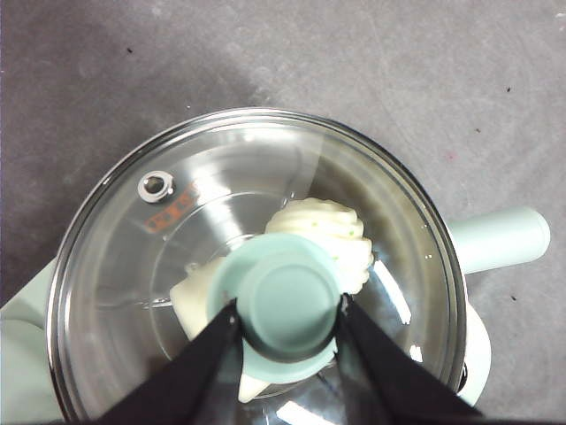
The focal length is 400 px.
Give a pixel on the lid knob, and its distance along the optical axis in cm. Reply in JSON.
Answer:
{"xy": [287, 305], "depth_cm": 10.9}

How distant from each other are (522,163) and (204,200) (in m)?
0.310

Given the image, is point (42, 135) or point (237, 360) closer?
point (237, 360)

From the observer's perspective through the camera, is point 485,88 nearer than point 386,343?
No

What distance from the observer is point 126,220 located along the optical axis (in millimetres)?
160

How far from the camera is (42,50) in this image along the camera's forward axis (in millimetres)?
288

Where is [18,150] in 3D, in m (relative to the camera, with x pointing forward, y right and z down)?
(0.279, -0.188, -0.044)

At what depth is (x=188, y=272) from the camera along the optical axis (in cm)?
18.6

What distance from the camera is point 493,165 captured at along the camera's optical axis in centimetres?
35.7

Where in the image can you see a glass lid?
(195, 213)

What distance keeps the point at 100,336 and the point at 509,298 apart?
326mm

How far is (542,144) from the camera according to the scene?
369 millimetres

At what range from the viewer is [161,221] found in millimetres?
172

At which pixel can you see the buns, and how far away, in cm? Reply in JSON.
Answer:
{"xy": [323, 234], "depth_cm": 17.2}

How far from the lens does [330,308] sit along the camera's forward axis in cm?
11.0

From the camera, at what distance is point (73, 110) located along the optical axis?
28.9cm

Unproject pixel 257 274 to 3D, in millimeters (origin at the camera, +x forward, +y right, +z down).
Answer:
(111, -9, 17)

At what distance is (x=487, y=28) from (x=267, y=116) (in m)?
0.311

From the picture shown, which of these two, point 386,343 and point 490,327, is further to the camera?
point 490,327

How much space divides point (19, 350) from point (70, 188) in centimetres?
12.6
